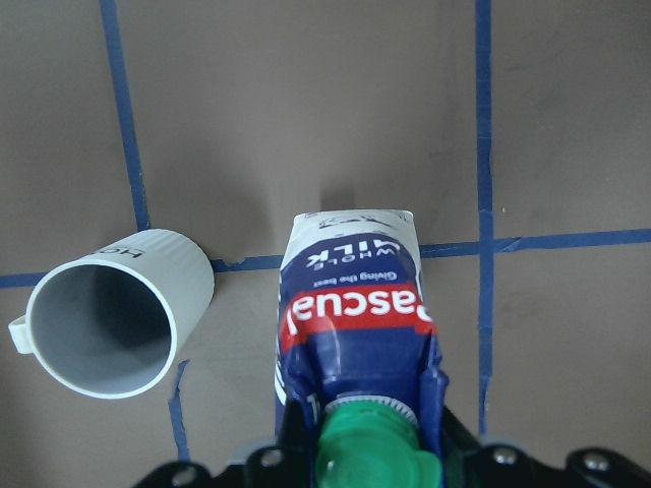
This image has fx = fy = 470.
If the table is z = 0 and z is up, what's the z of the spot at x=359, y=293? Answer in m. 0.191 metres
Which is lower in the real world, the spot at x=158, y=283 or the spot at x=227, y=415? the spot at x=227, y=415
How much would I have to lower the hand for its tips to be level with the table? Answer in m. 0.188 metres
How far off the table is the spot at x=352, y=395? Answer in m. 0.211 metres
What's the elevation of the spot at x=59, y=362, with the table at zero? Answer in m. 0.093 metres
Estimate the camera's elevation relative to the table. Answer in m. 0.330 metres
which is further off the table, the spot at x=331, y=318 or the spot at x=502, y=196 the spot at x=331, y=318
